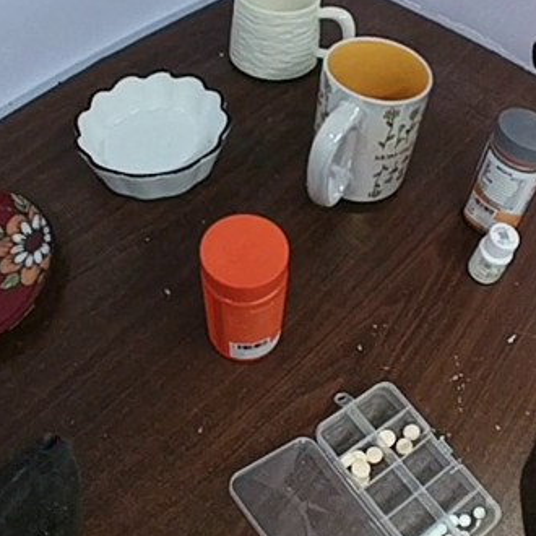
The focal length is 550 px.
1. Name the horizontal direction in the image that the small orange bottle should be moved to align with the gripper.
Right
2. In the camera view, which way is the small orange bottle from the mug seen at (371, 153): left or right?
Left
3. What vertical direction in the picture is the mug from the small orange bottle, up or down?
Up
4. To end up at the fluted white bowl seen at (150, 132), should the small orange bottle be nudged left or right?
Left
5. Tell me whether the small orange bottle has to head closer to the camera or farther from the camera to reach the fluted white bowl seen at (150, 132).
Farther
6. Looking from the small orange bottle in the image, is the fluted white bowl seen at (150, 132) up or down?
Up
